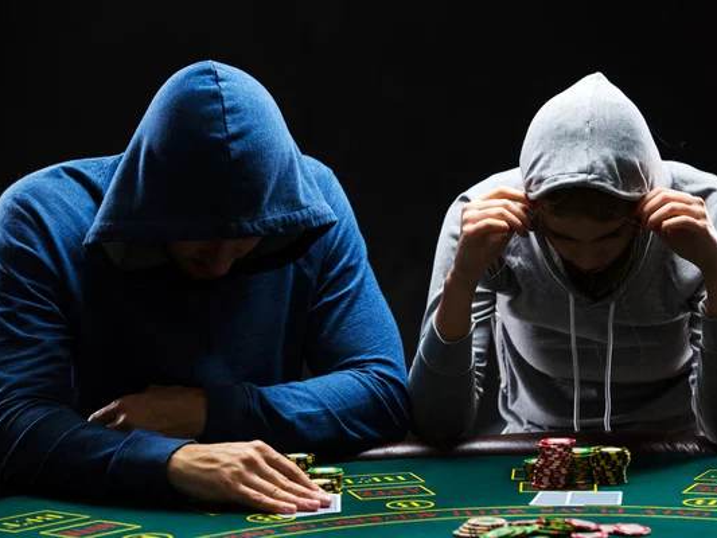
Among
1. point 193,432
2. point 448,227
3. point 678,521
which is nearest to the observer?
point 678,521

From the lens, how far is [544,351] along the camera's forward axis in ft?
10.9

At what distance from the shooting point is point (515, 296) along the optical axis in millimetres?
3271

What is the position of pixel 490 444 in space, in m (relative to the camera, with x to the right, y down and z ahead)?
(0.29, 0.39, 3.01)

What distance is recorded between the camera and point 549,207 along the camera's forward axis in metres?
2.89

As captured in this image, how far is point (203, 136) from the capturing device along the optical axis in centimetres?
255

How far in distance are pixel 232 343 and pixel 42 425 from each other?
1.60ft

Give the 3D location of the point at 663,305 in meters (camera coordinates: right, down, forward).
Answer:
(0.71, 0.09, 3.16)

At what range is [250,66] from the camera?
211 inches

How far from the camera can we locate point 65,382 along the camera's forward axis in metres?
2.69

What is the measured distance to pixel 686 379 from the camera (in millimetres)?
3359

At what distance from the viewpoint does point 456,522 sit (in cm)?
230

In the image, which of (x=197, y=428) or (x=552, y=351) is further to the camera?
(x=552, y=351)

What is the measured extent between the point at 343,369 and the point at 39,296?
683 mm

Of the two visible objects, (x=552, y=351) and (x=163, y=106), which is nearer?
(x=163, y=106)

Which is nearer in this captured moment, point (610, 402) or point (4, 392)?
point (4, 392)

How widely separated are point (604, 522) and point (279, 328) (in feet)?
3.14

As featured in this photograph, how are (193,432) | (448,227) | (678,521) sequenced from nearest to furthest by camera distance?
(678,521)
(193,432)
(448,227)

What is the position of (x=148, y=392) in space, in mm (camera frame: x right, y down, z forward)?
(-428, 251, 2772)

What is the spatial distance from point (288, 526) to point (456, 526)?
0.28 metres

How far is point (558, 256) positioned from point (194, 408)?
0.95m

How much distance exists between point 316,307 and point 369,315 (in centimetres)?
12

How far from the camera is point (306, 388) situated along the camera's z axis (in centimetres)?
285
